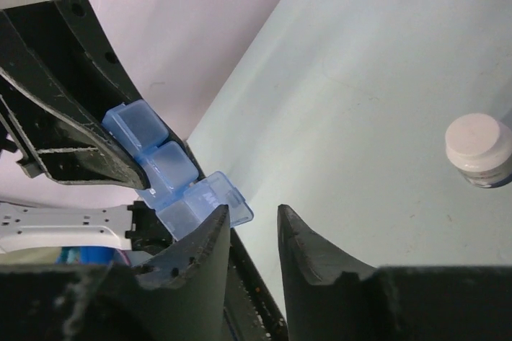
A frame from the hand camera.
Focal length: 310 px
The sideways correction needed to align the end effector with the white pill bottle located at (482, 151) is 7 in to the right.
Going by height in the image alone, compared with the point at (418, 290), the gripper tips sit higher.
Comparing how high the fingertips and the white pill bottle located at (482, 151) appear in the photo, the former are lower.
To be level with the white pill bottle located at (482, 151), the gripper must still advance 4 in.
